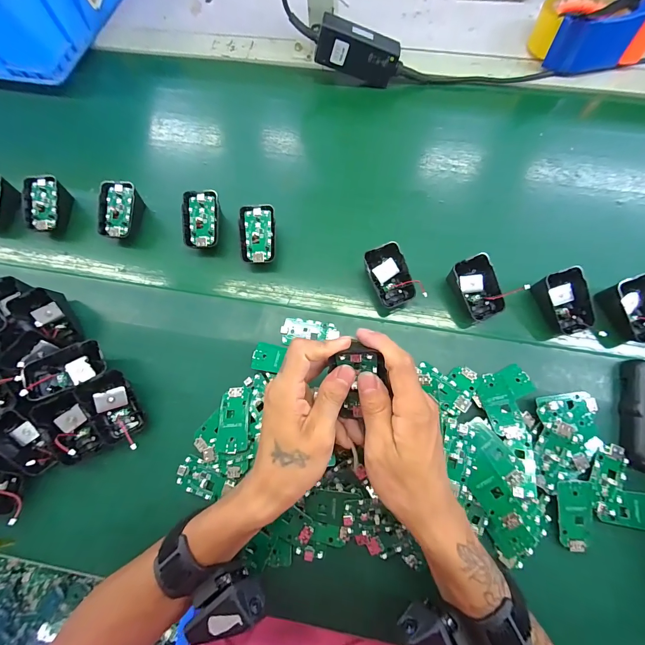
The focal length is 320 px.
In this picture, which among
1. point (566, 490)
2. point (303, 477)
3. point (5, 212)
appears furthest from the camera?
point (5, 212)

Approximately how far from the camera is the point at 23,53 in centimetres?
46.4

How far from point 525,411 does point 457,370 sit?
0.074 metres

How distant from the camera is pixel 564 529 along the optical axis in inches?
11.90

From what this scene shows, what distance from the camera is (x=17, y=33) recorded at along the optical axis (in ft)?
1.447

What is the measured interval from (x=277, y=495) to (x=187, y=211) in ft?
1.101

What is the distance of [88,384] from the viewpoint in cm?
32.8

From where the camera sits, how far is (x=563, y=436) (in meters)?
0.306

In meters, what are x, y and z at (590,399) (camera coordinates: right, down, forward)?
(0.276, 0.079, 0.327)

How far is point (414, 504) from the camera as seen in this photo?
228mm

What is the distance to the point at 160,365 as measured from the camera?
374mm

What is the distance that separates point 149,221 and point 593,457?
1.903ft

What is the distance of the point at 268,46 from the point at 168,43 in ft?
0.548

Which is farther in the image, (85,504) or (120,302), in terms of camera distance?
(120,302)

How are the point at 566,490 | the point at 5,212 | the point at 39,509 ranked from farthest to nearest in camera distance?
1. the point at 5,212
2. the point at 39,509
3. the point at 566,490

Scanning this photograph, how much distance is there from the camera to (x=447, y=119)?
0.498 m

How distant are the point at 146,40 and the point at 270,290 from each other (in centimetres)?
50.2

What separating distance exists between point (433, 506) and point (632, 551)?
0.239 meters

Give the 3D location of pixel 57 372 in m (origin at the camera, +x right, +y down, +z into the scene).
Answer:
(-0.272, 0.051, 0.336)

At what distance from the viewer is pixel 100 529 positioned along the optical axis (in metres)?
0.331

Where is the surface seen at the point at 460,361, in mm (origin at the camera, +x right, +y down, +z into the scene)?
(152, 43, 351)

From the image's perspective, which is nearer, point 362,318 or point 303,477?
point 303,477

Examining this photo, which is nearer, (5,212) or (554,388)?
(554,388)
